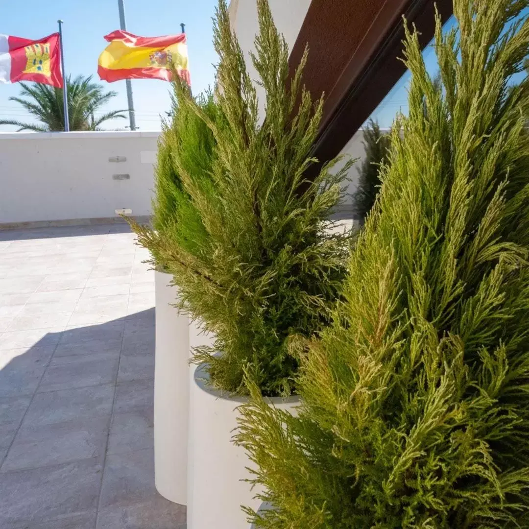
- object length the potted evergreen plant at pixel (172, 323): 1.8 m
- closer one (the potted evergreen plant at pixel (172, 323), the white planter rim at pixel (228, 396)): the white planter rim
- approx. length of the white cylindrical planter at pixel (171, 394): 1.0 m
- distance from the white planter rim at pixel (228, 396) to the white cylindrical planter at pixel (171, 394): 1.0 m
